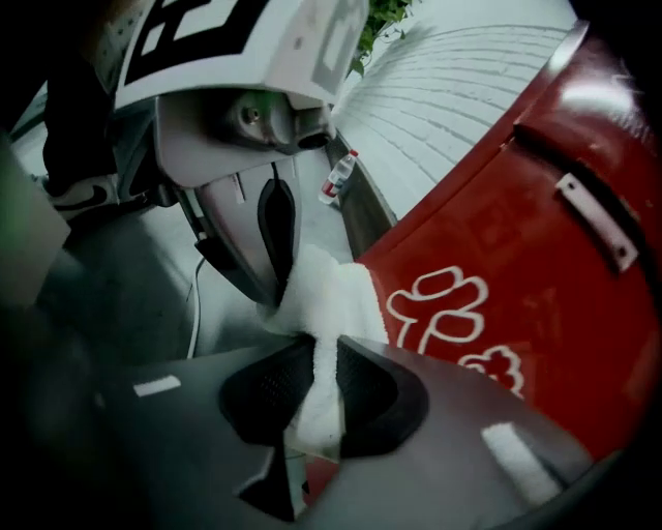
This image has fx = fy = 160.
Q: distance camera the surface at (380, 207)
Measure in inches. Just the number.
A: 16.6
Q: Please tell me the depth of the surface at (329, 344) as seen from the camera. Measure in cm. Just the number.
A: 9.8
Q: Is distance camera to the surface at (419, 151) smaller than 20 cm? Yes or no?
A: No.
